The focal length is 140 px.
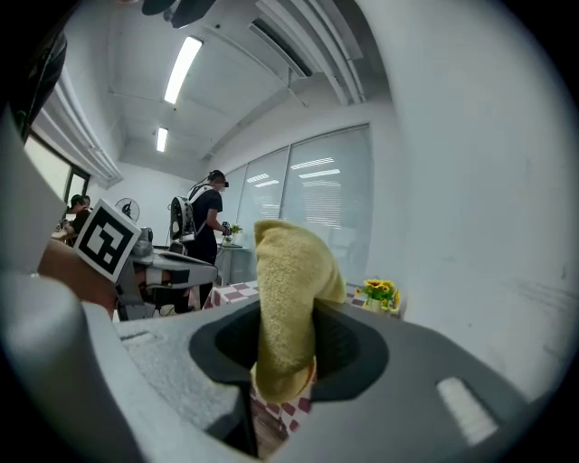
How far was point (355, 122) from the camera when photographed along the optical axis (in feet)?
3.981

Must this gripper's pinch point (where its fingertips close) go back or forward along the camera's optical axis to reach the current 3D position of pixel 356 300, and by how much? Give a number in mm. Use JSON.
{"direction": "forward", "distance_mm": 570}

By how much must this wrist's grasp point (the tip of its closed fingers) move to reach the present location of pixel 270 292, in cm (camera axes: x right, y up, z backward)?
(-0.7, 1.1, 1.9)

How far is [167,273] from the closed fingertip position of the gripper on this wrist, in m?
0.148

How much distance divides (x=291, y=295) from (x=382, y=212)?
121.4cm

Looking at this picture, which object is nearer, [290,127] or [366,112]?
[366,112]

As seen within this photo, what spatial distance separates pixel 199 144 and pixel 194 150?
51.0 centimetres

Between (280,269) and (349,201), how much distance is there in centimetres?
129.4

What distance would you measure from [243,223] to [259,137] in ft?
5.774

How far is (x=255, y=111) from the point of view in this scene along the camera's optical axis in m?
2.313

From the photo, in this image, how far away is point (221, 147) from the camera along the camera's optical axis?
3.633 metres

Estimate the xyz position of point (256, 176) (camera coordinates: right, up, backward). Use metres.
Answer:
(-0.601, 0.929, -2.233)

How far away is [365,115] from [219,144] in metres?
3.978

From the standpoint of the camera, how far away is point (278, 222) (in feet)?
0.391

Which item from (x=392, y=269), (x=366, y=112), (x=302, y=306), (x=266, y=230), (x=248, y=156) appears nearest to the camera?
(x=302, y=306)

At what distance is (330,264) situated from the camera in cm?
11.1

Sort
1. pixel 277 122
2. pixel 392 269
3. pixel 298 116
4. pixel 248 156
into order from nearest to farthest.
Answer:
pixel 392 269 < pixel 298 116 < pixel 277 122 < pixel 248 156

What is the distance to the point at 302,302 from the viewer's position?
85mm

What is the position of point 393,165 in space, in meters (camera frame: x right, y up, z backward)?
(0.902, 0.575, -0.966)

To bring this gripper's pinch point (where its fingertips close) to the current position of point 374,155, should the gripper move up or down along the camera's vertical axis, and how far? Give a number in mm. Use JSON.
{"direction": "up", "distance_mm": 756}

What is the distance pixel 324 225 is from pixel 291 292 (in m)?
1.315

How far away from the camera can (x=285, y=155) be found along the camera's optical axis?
185.2 centimetres

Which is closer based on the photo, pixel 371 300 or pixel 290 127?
pixel 371 300

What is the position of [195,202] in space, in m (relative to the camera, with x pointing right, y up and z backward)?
(-0.978, 0.291, -1.222)

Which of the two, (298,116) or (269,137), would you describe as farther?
(269,137)

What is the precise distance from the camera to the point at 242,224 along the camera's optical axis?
228.2cm

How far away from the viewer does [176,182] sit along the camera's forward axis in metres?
3.665
